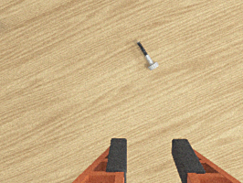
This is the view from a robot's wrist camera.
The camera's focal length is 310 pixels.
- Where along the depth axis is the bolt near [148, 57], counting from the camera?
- 35.0 cm
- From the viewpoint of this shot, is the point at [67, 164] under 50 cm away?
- yes
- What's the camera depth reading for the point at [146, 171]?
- 38.3 cm
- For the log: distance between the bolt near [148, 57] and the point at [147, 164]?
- 13.0 cm
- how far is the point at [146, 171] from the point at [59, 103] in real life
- 13.4 cm
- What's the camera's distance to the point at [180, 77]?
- 36.2 cm
